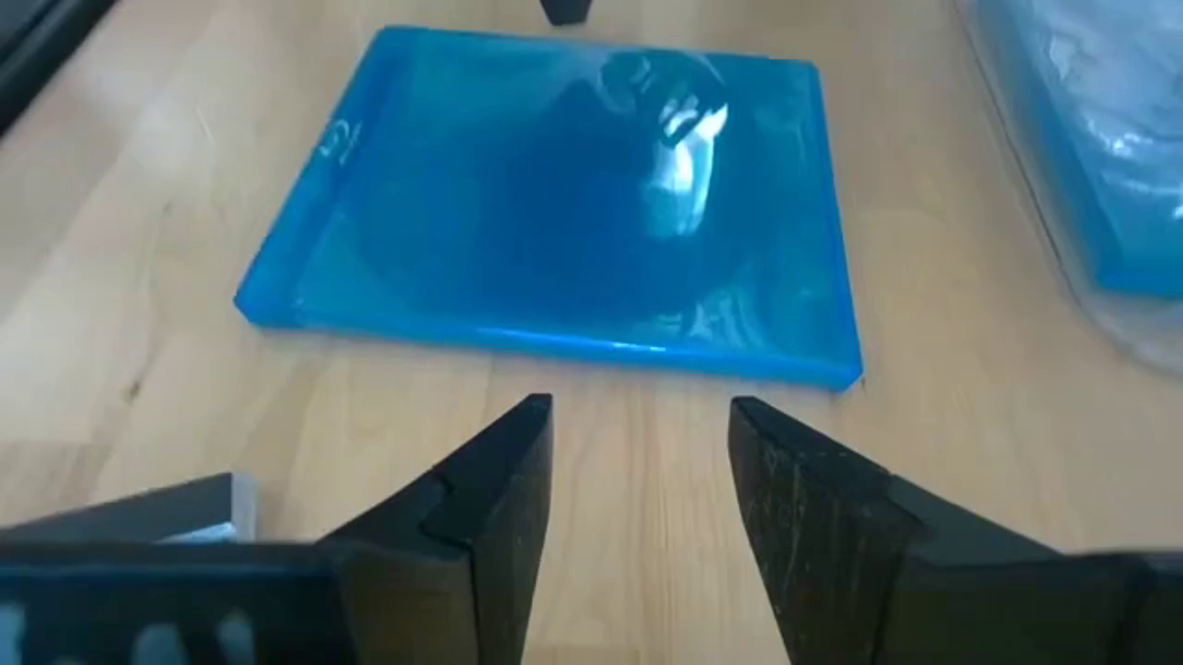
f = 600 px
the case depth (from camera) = 199 millimetres.
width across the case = 182 millimetres.
